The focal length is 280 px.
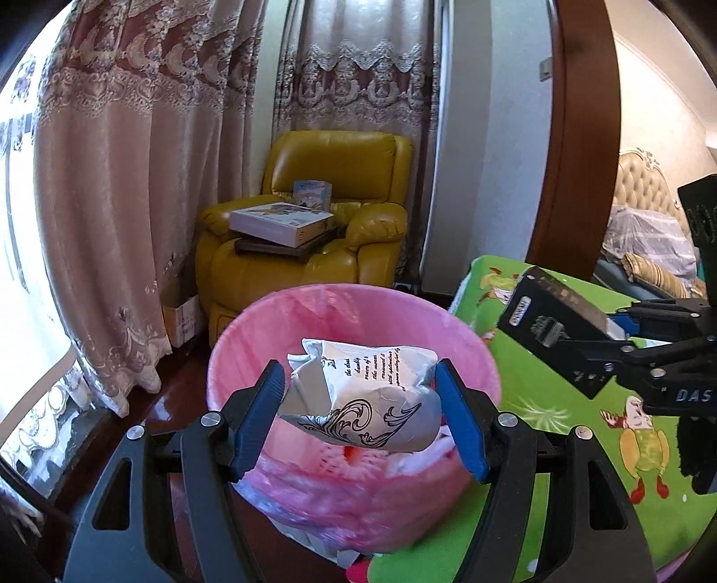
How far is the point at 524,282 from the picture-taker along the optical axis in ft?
0.46

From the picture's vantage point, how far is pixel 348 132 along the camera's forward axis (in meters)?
1.39

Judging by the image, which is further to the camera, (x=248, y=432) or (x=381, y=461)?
(x=381, y=461)

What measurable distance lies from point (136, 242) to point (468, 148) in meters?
1.66

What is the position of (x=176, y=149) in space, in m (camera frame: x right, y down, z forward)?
(-0.769, -0.610, 0.838)

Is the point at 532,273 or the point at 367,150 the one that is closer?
the point at 532,273

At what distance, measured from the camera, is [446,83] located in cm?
119.4

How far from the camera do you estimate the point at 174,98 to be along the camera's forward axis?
698 millimetres

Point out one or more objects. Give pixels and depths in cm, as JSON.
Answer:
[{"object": "pink-lined trash bin", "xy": [250, 327], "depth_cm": 25.4}, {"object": "yellow armchair", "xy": [323, 224], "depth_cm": 115.3}, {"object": "crumpled white paper cup", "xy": [363, 398], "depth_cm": 9.8}]

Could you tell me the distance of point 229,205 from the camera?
108.2 centimetres

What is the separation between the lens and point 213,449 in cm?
6.0

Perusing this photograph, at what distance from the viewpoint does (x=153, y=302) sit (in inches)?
33.89

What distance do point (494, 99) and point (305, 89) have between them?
1201 mm

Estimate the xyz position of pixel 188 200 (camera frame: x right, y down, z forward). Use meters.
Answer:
(-0.807, -0.446, 1.054)

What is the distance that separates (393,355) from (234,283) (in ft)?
3.27

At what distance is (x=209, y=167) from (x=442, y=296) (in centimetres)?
160.9

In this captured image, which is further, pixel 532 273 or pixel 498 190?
pixel 498 190

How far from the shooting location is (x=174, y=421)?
799mm
